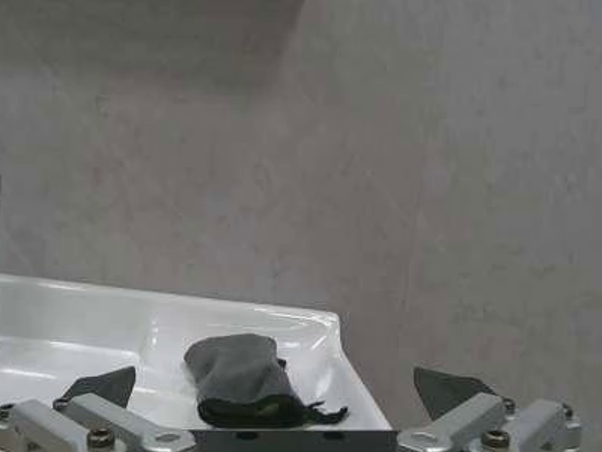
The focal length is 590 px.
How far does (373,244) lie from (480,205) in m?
0.135

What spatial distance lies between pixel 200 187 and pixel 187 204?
25mm

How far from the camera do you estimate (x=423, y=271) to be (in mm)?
717

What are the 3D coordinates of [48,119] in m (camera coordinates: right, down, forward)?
(-0.285, -0.120, 0.638)

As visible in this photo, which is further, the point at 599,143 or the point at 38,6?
the point at 599,143

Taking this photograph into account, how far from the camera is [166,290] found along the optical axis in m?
0.674

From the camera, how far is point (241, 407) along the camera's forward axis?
0.490m

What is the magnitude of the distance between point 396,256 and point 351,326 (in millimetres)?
99

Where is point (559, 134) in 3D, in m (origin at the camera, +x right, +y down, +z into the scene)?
(0.302, -0.107, 0.720)

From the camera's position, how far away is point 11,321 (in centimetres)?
62.9

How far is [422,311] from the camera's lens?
2.365 feet

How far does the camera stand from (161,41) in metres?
0.648

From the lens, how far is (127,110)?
649mm

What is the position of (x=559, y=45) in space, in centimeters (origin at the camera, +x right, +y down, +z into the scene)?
(29.7, -20.8, 71.1)

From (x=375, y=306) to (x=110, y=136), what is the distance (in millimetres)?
369

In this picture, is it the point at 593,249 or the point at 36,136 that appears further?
the point at 593,249

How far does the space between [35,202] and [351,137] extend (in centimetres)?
37.1

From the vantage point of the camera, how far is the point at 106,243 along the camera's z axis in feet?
2.161

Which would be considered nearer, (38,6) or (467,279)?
(38,6)

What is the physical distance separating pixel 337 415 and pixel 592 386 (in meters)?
0.407

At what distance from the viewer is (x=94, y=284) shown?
26.04 inches
